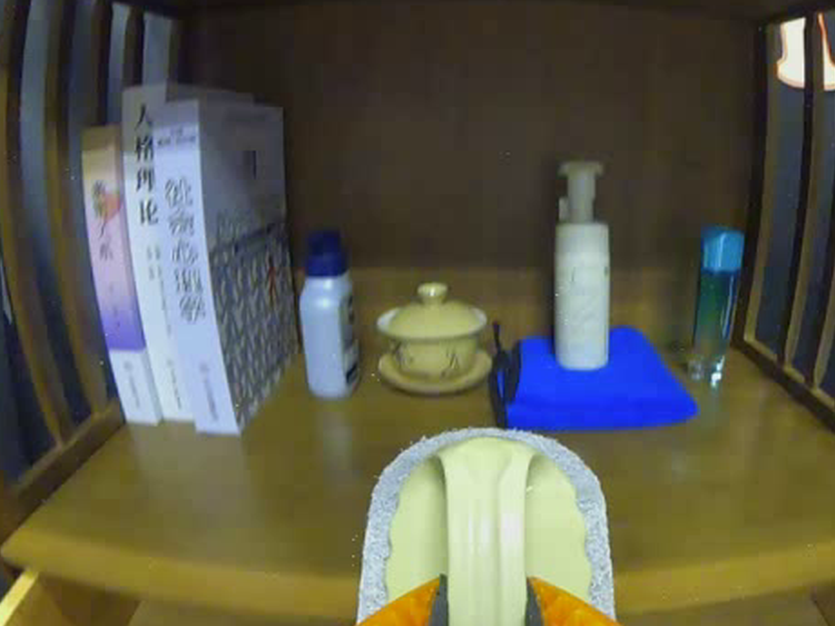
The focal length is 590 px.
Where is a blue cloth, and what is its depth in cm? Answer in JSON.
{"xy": [625, 394], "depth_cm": 41.1}
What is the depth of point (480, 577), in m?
0.128
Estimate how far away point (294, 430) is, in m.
0.390
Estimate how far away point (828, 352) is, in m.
0.403
